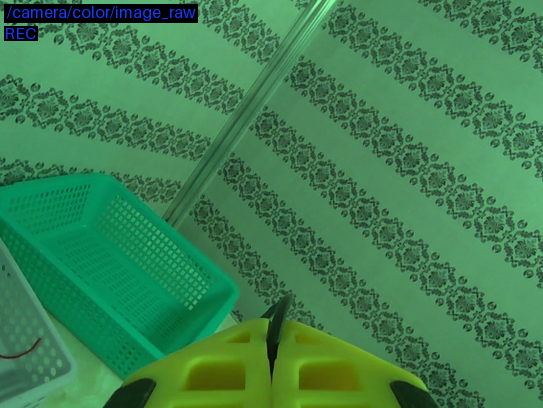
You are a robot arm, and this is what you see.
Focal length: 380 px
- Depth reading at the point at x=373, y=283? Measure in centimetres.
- Roughly 73.5 cm.
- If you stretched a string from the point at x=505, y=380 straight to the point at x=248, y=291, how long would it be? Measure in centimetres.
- Roughly 51.4 cm.
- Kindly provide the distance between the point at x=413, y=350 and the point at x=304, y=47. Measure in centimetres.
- Roughly 65.1 cm.
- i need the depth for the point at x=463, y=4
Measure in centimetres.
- Roughly 66.6 cm.
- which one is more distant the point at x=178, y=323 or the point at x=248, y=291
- The point at x=248, y=291.
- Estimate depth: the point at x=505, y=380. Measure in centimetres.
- Roughly 62.3 cm.
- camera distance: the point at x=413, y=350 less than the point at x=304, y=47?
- Yes.
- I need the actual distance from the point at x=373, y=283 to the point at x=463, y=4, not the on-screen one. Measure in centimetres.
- Roughly 53.5 cm.
